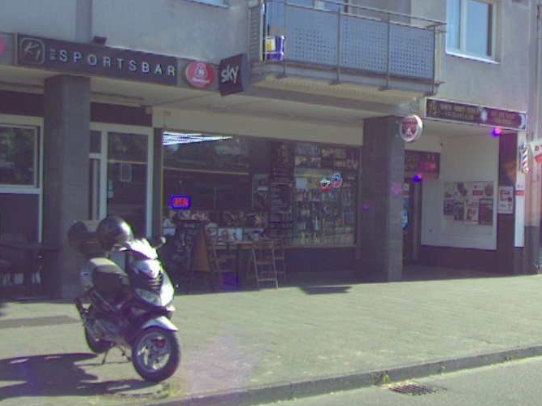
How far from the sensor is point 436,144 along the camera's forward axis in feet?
64.0

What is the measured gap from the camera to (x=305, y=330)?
9459 mm

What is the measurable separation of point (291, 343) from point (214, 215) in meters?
7.55

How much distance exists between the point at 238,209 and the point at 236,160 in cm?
276

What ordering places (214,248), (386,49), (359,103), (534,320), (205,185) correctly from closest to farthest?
1. (534,320)
2. (386,49)
3. (359,103)
4. (214,248)
5. (205,185)

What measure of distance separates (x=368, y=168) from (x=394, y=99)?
57.5 inches

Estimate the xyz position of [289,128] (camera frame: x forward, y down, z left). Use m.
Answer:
(16.98, -1.50, -0.42)

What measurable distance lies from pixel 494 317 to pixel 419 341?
8.09ft

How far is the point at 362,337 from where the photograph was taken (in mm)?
9188

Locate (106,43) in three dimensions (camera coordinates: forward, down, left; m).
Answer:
(11.66, -2.18, 2.31)

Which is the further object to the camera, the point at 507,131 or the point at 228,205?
the point at 507,131

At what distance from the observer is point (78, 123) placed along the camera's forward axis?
11764 mm

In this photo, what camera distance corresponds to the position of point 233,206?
16139mm

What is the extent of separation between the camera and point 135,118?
14.9m

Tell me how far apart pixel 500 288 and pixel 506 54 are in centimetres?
542

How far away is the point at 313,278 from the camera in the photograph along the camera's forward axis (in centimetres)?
1499

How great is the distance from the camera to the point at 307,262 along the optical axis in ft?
56.5

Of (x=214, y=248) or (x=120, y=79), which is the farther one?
(x=214, y=248)

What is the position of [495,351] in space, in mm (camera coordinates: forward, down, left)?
(8742, 1575, -2482)

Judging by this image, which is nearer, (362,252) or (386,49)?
(386,49)

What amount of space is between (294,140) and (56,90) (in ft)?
20.3

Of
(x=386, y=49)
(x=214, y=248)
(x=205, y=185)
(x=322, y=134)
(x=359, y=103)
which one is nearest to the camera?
(x=386, y=49)

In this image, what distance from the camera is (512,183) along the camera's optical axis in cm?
1785
